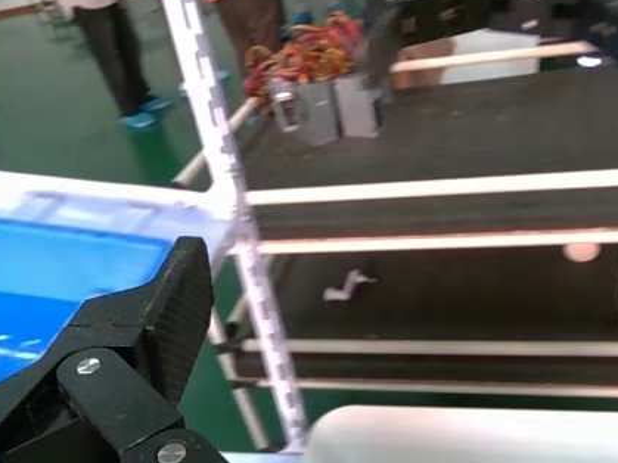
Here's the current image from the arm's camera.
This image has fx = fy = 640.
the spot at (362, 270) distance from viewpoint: 168.2 cm
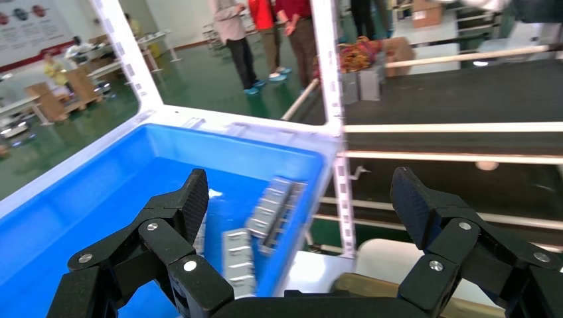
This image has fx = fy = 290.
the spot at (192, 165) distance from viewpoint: 54.5 cm
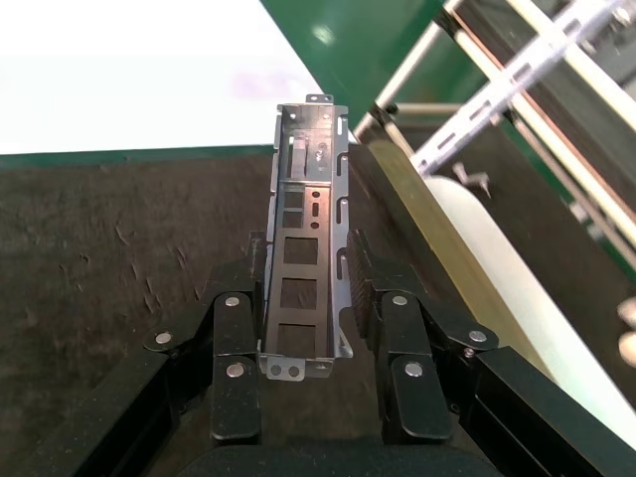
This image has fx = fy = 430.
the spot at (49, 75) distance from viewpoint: 35.0 cm
